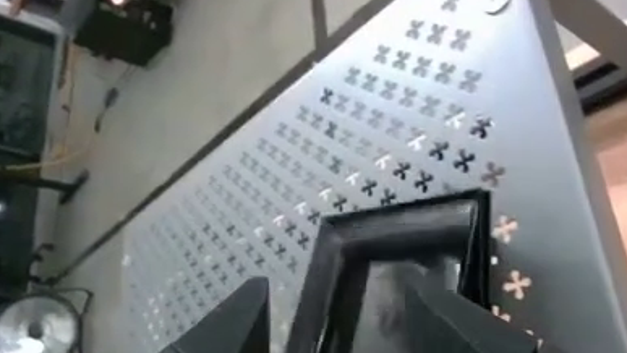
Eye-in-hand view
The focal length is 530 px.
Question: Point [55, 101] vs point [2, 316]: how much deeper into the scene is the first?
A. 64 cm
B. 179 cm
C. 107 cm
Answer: B.

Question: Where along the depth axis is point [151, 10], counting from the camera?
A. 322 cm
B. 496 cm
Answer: A.

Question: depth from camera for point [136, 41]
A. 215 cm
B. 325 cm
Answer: B.

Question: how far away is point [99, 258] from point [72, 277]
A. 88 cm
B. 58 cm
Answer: B.

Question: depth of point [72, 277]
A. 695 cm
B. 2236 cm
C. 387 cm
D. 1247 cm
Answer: C.

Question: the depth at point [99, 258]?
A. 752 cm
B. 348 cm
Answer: B.

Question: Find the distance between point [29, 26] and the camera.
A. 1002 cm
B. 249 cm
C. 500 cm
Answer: C.

